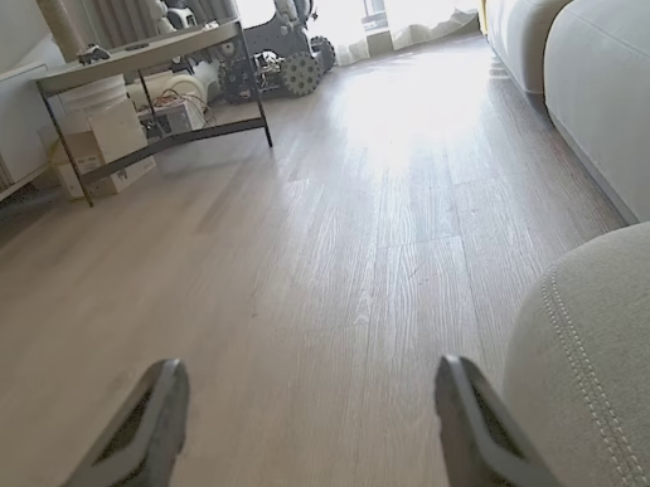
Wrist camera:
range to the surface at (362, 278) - 1295 mm.
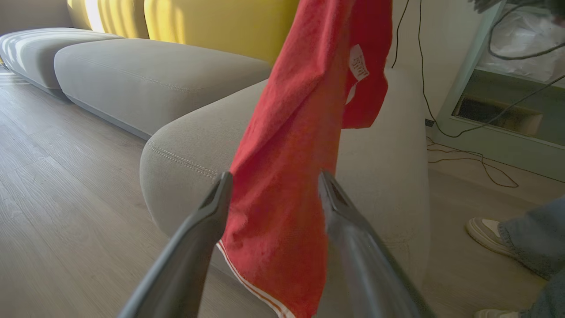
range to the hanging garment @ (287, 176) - 141 mm.
